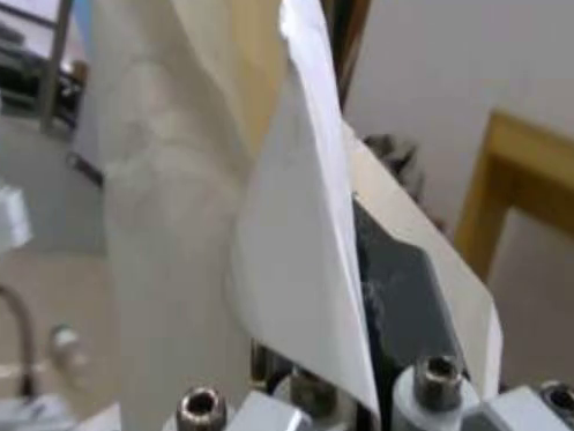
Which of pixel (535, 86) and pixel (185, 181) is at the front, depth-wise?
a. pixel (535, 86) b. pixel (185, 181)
b. pixel (185, 181)
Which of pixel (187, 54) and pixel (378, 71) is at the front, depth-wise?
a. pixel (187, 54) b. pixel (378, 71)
a. pixel (187, 54)
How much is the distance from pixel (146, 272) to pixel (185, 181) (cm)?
2 cm
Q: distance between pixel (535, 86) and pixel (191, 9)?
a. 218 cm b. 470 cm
a. 218 cm
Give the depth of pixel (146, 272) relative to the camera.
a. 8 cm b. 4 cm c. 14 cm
c. 14 cm
